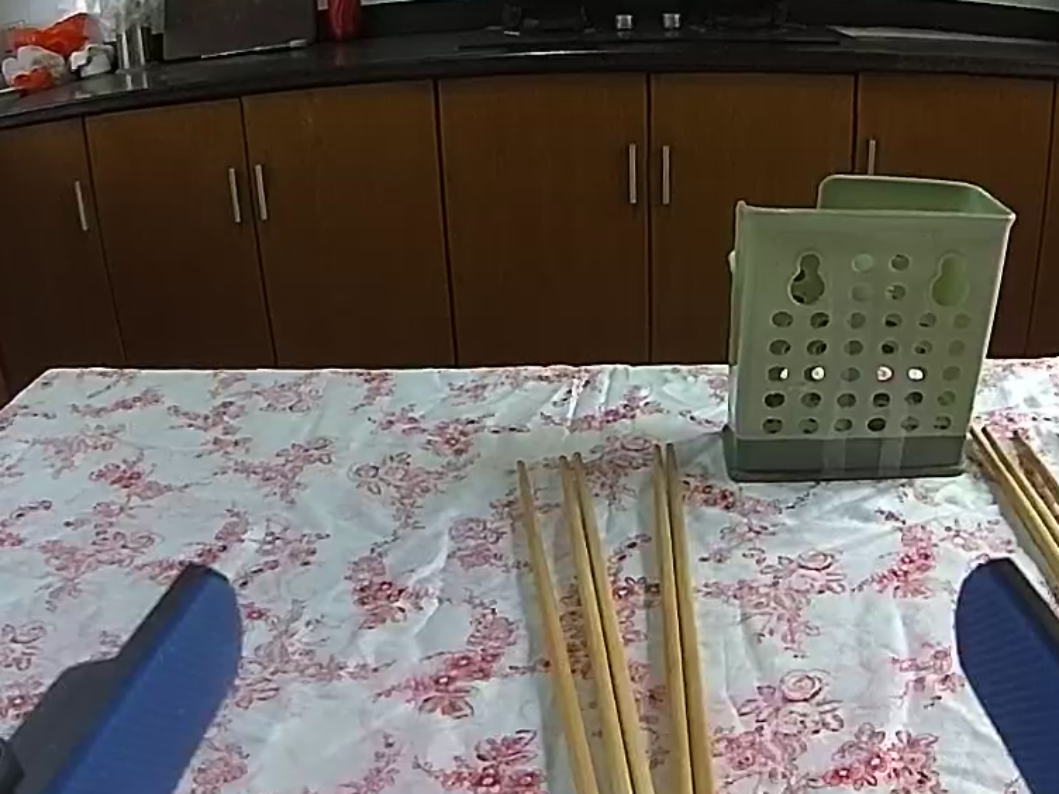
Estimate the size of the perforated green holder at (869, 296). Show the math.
Actual size ≈ 15.6 cm
Opposite edges: (864, 476), (874, 176)
Size in the image = √((874 − 864)² + (476 − 176)²) = 300 px
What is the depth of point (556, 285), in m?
1.63
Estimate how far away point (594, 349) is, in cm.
168.7
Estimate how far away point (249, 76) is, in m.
1.50
